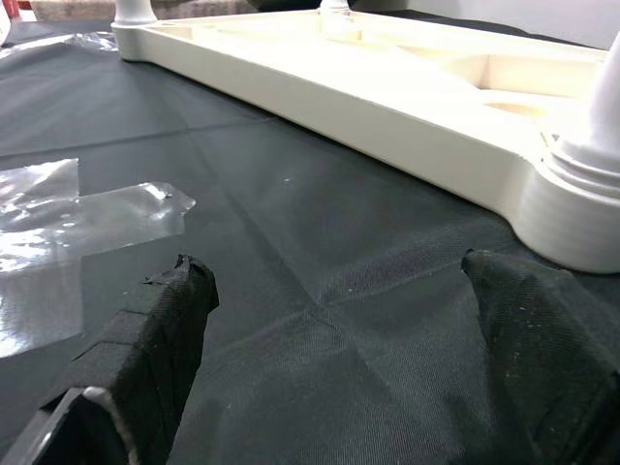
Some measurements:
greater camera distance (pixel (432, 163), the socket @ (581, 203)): Pixel (432, 163).
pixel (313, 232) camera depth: 19.7cm.
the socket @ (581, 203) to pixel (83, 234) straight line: 21.9cm.
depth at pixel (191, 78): 40.6cm.
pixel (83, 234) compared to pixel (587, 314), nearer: Pixel (587, 314).
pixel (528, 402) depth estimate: 7.7cm.
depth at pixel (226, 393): 12.3cm.
